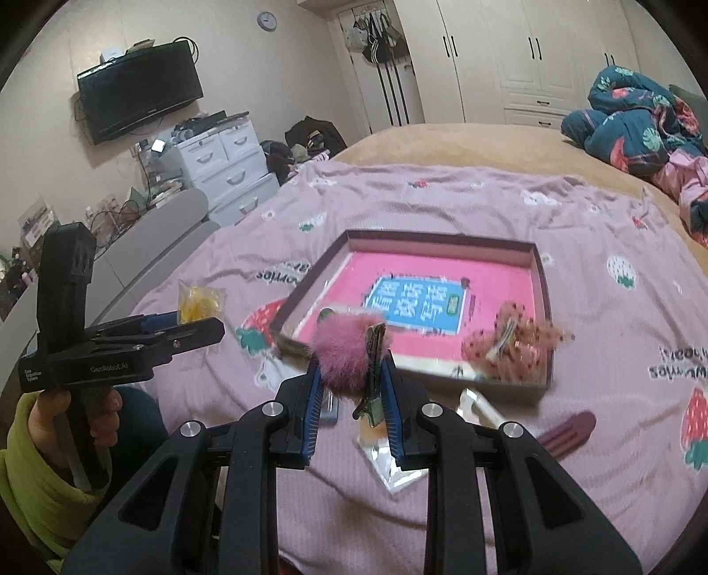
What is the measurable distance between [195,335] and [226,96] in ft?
6.919

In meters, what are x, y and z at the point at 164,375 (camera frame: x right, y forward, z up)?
(-0.279, 0.321, -0.127)

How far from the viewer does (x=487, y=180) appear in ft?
1.780

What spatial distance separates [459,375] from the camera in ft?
0.808

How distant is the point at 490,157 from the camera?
751 mm

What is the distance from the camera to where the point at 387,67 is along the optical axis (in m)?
2.375

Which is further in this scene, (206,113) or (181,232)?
(206,113)

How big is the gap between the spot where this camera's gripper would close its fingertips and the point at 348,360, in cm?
2.5

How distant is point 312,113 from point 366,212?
2446 millimetres

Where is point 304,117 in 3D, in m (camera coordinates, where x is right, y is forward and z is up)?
(-0.460, 2.224, 1.682)

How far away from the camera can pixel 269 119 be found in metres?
1.887

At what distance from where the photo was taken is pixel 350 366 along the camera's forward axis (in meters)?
0.106

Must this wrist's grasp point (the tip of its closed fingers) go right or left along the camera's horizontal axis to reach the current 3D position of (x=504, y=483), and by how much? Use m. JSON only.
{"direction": "right", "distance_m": 0.041}

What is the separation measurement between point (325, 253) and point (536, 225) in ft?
1.206

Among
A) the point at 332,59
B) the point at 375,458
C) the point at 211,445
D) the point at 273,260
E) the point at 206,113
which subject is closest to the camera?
the point at 211,445

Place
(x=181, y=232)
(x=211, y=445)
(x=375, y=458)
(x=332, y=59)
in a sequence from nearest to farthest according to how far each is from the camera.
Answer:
(x=211, y=445) < (x=375, y=458) < (x=181, y=232) < (x=332, y=59)

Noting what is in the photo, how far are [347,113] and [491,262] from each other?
10.684 feet

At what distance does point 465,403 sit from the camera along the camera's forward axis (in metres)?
0.201

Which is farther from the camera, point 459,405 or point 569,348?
point 569,348

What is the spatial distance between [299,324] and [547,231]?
1.401 feet

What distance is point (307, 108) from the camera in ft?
7.301

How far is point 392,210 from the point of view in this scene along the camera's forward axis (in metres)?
0.518

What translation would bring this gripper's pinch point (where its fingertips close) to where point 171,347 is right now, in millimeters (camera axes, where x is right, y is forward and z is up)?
(-115, 13, 0)

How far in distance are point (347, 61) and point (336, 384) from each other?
3687 mm

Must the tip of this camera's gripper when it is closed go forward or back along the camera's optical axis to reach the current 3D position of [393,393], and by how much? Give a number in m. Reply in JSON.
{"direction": "back", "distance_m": 0.040}

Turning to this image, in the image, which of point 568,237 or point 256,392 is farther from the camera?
point 568,237

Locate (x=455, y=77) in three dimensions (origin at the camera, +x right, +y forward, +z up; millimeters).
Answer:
(950, 1776, 1948)
